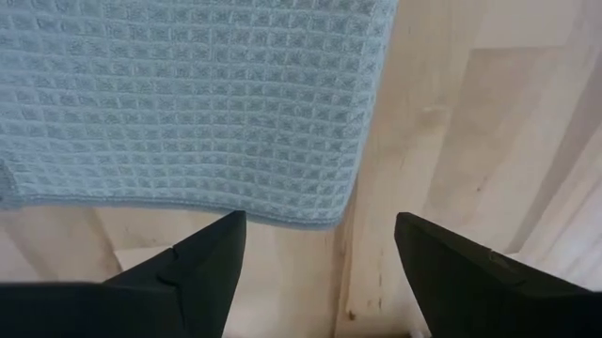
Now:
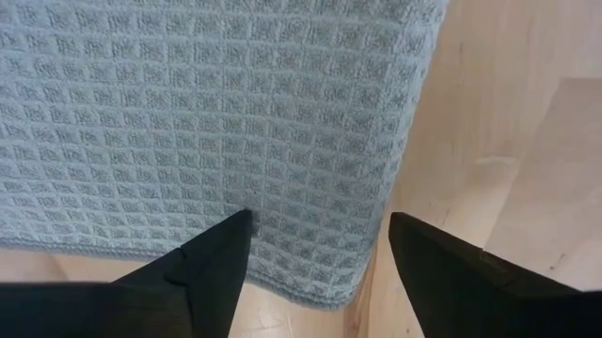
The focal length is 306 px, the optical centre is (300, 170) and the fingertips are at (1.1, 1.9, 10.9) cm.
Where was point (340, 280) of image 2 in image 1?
[327, 203]
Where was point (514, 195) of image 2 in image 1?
[450, 135]
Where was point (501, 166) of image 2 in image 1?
[439, 113]
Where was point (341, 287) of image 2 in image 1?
[328, 209]
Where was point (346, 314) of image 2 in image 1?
[334, 239]
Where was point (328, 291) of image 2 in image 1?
[316, 213]
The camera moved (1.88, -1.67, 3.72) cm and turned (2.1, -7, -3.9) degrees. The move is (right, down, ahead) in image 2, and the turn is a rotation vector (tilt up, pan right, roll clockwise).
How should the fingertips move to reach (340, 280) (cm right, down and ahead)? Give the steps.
Same point in image 1: (327, 203)
Lens distortion: small
Corrected for the turn = (327, 203) rotated by (-2.1, 7, 3.9) degrees = (363, 218)
Parallax in y = 218 - 280 = -62 px
Pixels from centre = 218 - 170 = 48 px
Depth = (focal length * move down - pixels from centre * move ahead) / parallax = (306 * (-1.67) - 48 * 3.72) / (-62) = (-511.02 - 178.56) / (-62) = -689.58 / (-62) = 11.1 cm
Right of the camera = (x - centre x) * depth / focal length = (340 - 300) * 11.1 / 306 = 1.5 cm
Down from the camera = (y - centre y) * depth / focal length = (280 - 170) * 11.1 / 306 = 4.0 cm
Offset = (right, down, depth) - fingertips = (1.5, 4.0, 11.1) - (1.1, 1.9, 10.9) = (0.4, 2.1, 0.2) cm
Between the fingers? no
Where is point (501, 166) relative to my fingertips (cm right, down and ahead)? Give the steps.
Same point in image 1: (439, 113)
Lens distortion: small
Corrected for the turn = (439, 113) rotated by (-2.1, 7, 3.9) degrees = (489, 133)
Parallax in y = 133 - 166 = -33 px
Pixels from centre = 133 - 170 = -37 px
Depth = (focal length * move down - pixels from centre * move ahead) / parallax = (306 * (-1.67) - (-37) * 3.72) / (-33) = (-511.02 - (-137.64)) / (-33) = -373.38 / (-33) = 11.3 cm
Right of the camera ~ 7.6 cm
Down from the camera ~ -0.1 cm
Offset = (right, down, depth) - fingertips = (7.6, -0.1, 11.3) - (1.1, 1.9, 10.9) = (6.5, -2.0, 0.4) cm
Between the fingers? no
